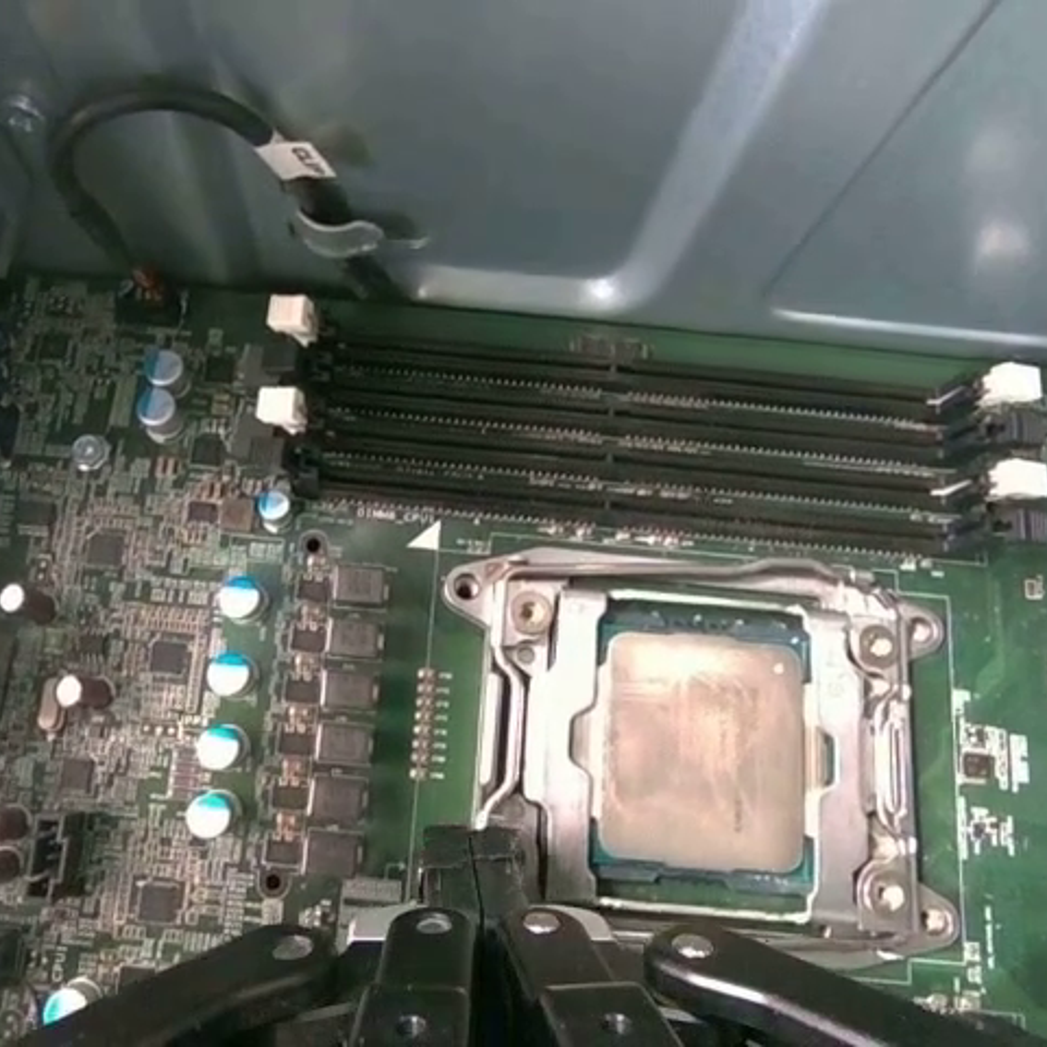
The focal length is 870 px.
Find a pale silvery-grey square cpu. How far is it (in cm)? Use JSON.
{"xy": [701, 729], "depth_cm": 16.4}
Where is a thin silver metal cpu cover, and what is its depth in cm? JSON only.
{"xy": [531, 720], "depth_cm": 16.7}
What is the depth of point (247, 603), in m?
0.168
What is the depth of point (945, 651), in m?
0.177
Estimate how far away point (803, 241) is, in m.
0.160
